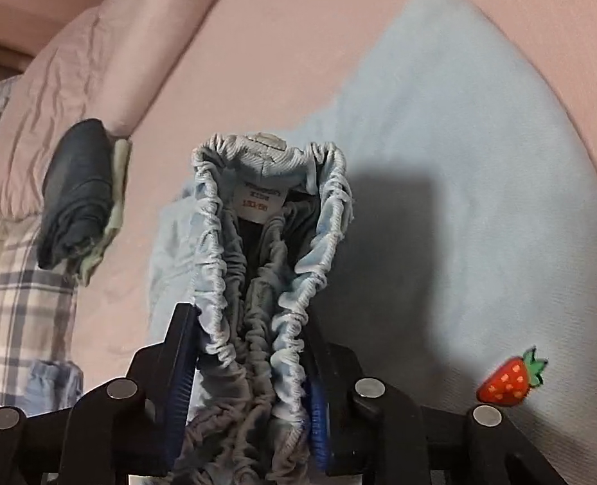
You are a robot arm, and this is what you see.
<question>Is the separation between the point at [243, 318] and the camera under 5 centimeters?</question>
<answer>No</answer>
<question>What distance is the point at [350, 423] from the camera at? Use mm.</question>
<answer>Roughly 77 millimeters</answer>
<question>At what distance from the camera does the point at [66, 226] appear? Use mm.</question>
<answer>Roughly 502 millimeters</answer>
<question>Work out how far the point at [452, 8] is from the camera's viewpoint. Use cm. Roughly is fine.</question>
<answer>Roughly 13 centimeters</answer>
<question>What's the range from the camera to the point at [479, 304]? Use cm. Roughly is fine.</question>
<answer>Roughly 10 centimeters</answer>
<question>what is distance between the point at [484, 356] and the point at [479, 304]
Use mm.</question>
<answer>Roughly 15 millimeters</answer>
